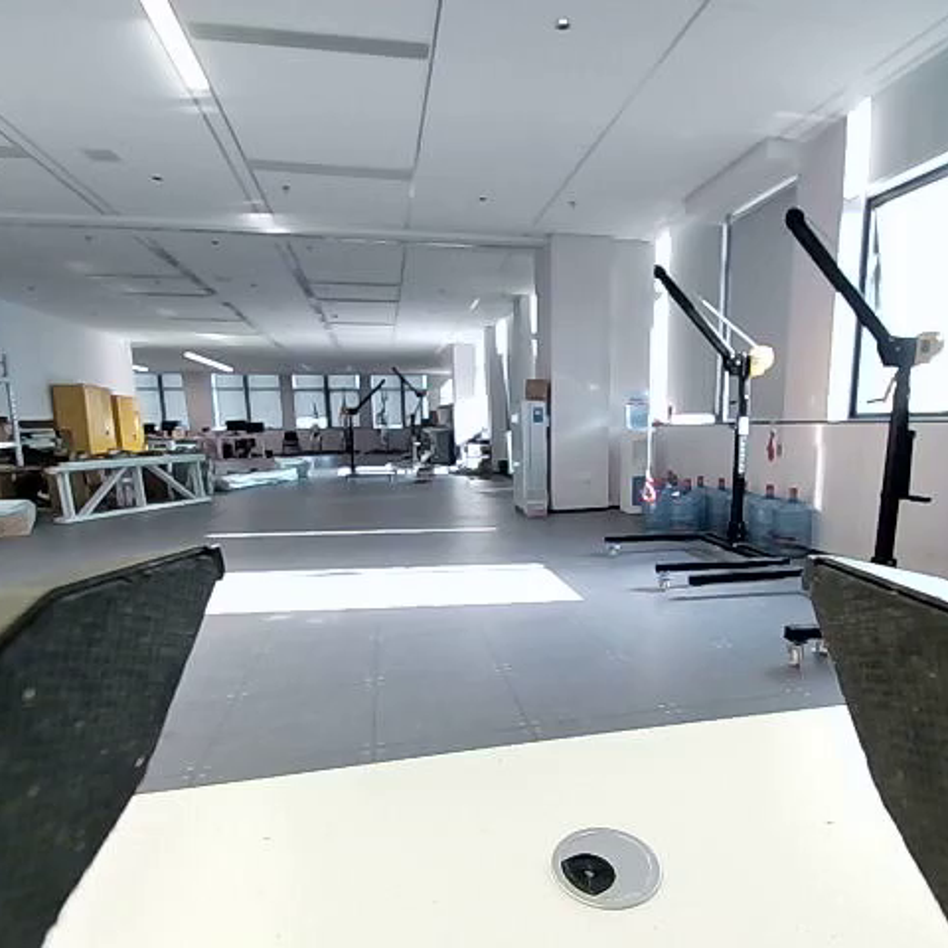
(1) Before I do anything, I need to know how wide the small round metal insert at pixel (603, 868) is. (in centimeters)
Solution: The small round metal insert at pixel (603, 868): about 5.7 centimeters.
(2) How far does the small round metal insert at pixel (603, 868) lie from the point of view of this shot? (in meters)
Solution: About 0.324 meters from the camera.
